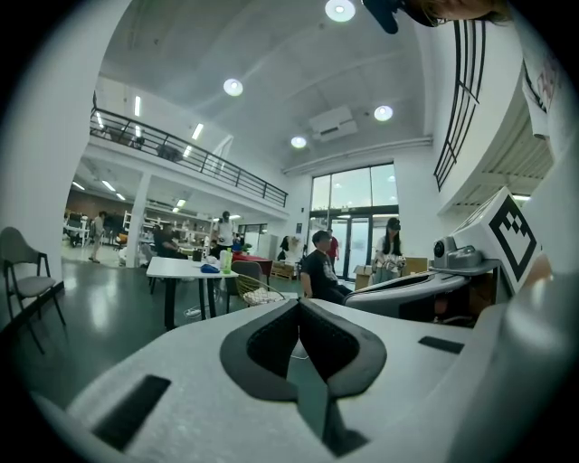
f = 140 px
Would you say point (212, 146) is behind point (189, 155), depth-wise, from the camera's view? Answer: yes
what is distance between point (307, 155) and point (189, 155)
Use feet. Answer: 15 feet
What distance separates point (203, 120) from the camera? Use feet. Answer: 13 feet
